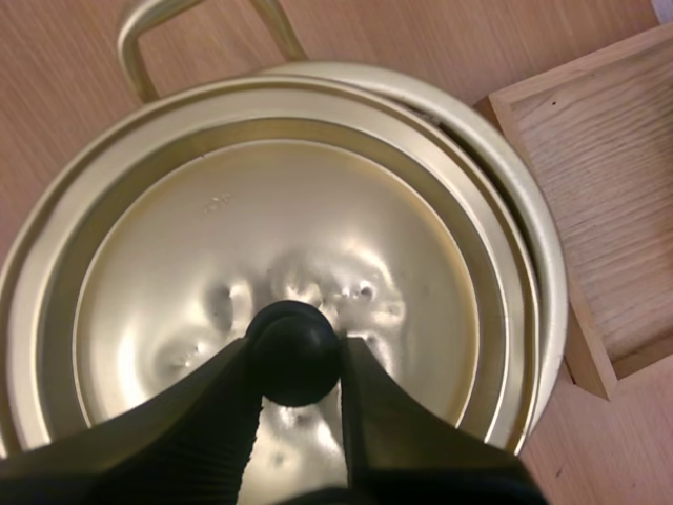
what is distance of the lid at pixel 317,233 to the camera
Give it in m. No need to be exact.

0.14 metres.

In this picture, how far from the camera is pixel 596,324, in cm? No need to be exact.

22 centimetres.

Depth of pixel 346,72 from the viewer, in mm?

139 millimetres.

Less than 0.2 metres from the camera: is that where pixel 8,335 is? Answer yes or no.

Yes.

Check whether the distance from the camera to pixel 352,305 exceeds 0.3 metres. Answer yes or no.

No.

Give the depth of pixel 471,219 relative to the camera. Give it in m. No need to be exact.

0.14 metres.

